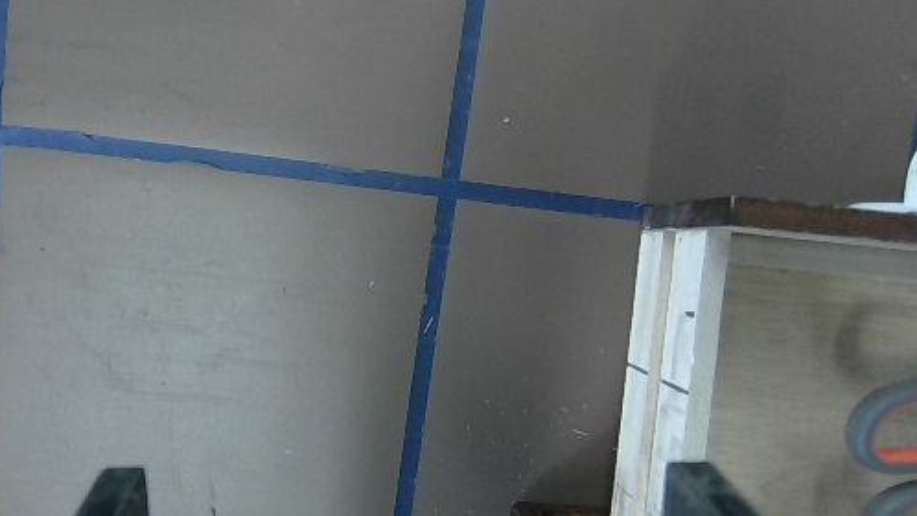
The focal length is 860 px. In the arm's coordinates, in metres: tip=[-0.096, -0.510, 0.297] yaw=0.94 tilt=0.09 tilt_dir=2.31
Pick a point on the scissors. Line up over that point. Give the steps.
Scissors: at (871, 415)
Going straight down, the gripper lands at: (369, 272)
Offset right in the image ≈ 0.191 m
Offset up in the image ≈ -0.043 m
Image right, in the arm's axes = (cos(yaw), sin(yaw)) = (cos(0.94), sin(0.94)) = (0.590, 0.808)
Image up, in the arm's axes = (-sin(yaw), cos(yaw)) = (-0.808, 0.590)
Move = offset right · image right + offset up · image up = 0.191 · (0.590, 0.808) + (-0.043) · (-0.808, 0.590) = (0.147, 0.129) m
Goal = tip + move = (-0.096, -0.510) + (0.147, 0.129) = (0.051, -0.381) m
Distance to move = √(0.147² + 0.129²) = 0.196 m
Lined up before the move (within 0.02 m)? 0.196 ≥ 0.02, so no
